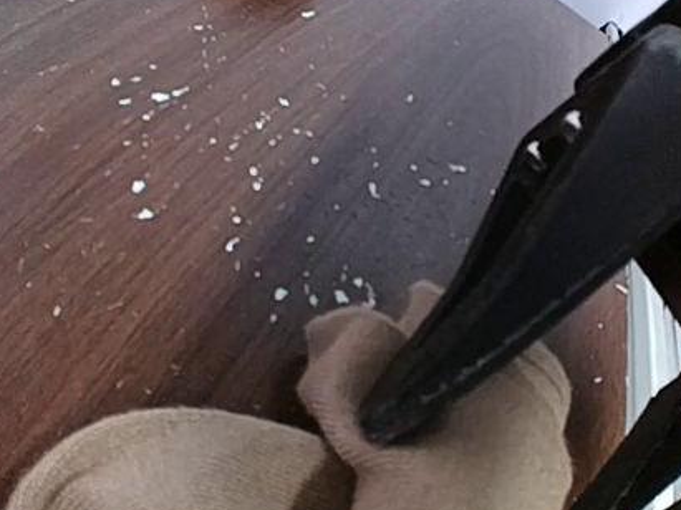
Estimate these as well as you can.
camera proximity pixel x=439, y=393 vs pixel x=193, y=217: Pixel x=439, y=393
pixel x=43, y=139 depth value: 14 cm
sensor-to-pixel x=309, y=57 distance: 22 cm
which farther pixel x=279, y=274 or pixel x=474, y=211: Pixel x=474, y=211
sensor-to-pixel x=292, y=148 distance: 18 cm
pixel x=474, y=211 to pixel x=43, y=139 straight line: 14 cm
